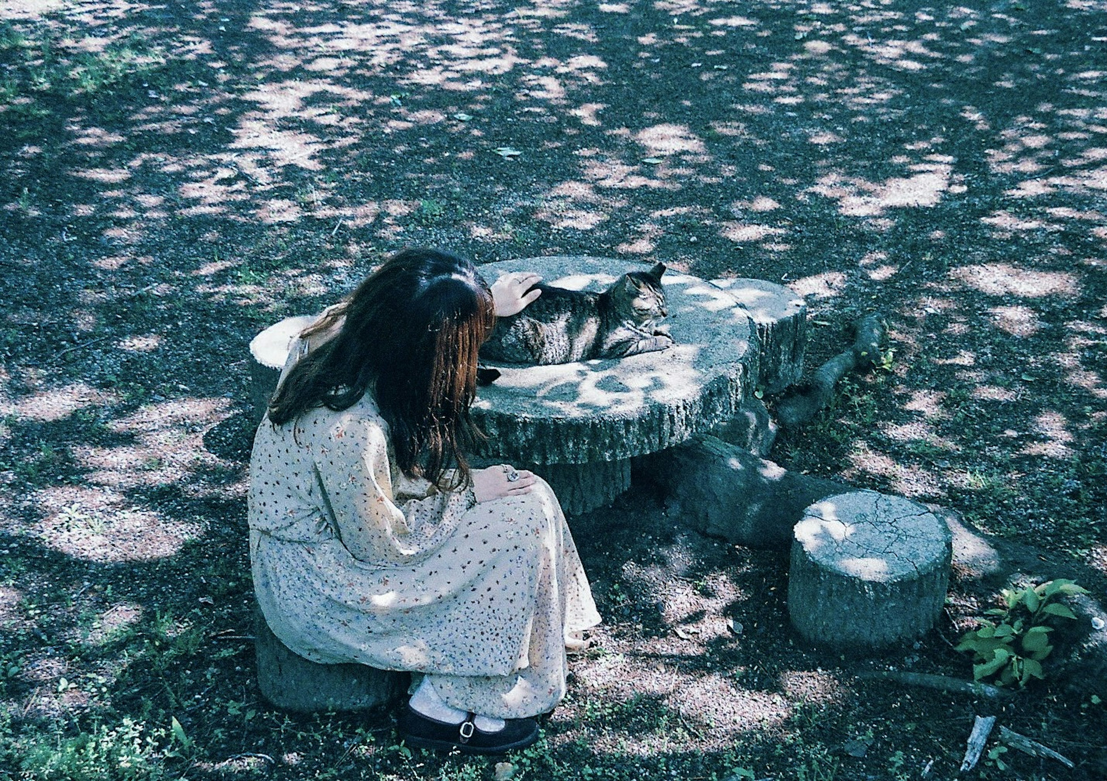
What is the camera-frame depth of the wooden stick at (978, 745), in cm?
335.2
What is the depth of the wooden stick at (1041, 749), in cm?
331.1
